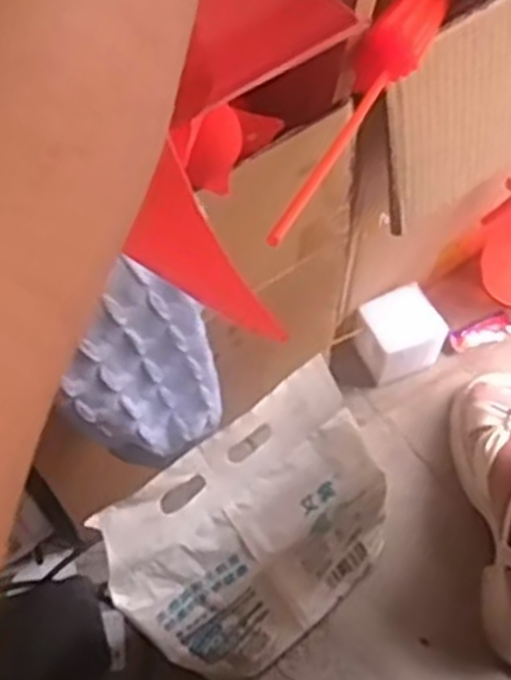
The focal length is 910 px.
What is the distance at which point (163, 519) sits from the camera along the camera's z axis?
609 millimetres

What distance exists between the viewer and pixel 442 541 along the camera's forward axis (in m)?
0.864

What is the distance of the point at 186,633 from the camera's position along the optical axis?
671 mm

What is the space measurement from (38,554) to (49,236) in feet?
2.720

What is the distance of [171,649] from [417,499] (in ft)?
0.995

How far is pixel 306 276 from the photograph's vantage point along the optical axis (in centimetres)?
70.3

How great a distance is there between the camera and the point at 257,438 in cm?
61.7

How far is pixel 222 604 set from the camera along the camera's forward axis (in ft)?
2.193

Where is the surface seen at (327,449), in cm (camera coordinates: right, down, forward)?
(5.0, 7.6, 65.6)

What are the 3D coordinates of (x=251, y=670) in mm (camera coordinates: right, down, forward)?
(-4, 270, 775)

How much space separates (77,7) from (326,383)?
1.822ft

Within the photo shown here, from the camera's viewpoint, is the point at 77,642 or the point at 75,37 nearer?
the point at 75,37

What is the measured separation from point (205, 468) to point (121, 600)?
0.349 ft

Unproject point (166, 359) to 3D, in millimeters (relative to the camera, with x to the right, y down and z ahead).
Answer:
(-55, 11, 558)

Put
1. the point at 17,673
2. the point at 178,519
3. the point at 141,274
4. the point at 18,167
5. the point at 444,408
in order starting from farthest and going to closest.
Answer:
the point at 444,408
the point at 17,673
the point at 178,519
the point at 141,274
the point at 18,167

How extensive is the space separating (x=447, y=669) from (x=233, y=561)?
27.4 centimetres

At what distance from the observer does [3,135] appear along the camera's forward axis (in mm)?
75

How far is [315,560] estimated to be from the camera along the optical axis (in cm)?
73.5

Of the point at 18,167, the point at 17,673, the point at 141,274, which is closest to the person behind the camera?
the point at 18,167

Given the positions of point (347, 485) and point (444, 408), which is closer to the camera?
point (347, 485)

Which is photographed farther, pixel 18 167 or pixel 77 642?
pixel 77 642

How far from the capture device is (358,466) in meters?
0.666
